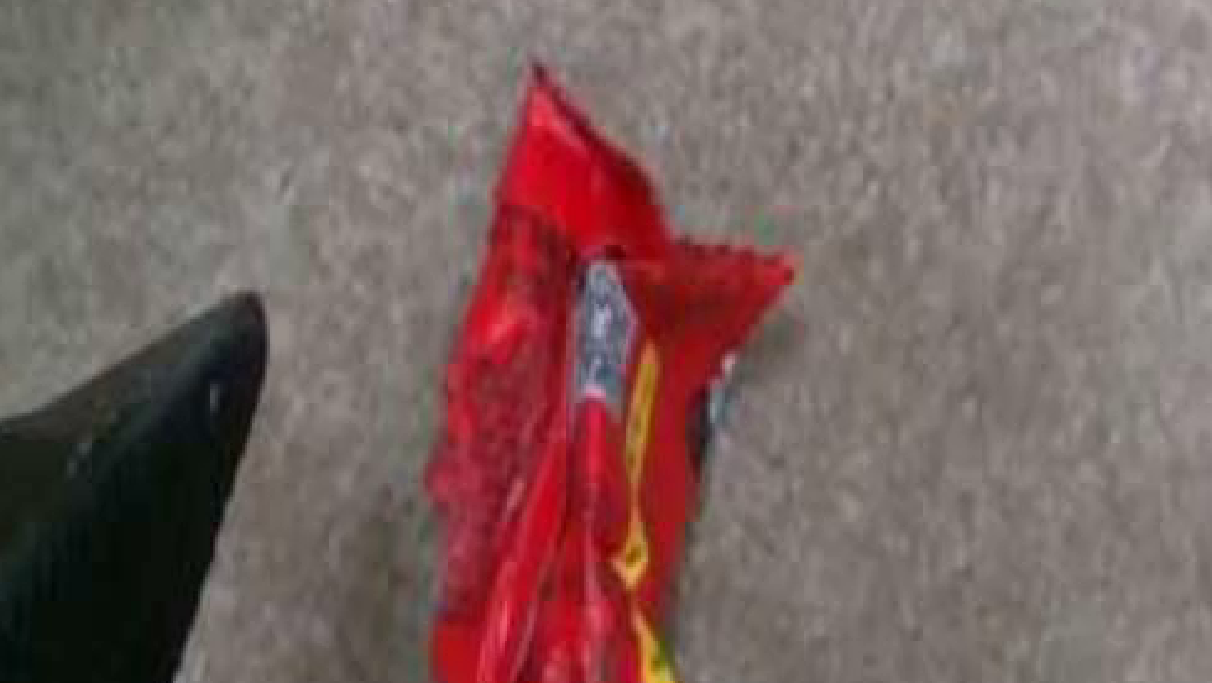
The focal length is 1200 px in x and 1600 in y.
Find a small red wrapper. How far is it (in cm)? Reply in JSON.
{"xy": [599, 332], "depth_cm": 14.5}
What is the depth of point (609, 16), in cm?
17.4
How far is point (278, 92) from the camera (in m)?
0.159
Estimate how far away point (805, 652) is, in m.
0.143
